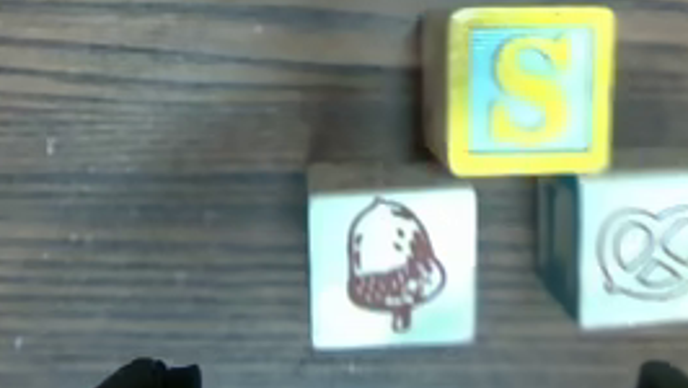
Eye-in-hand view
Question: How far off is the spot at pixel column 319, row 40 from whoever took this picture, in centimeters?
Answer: 17.4 cm

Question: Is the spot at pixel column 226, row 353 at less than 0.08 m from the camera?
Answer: no

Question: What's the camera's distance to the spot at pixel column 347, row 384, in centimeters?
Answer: 19.1 cm

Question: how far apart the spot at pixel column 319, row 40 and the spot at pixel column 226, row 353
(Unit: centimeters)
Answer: 7.1 cm

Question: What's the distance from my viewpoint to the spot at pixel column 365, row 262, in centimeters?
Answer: 15.3 cm

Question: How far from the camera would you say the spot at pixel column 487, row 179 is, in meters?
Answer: 0.183 m

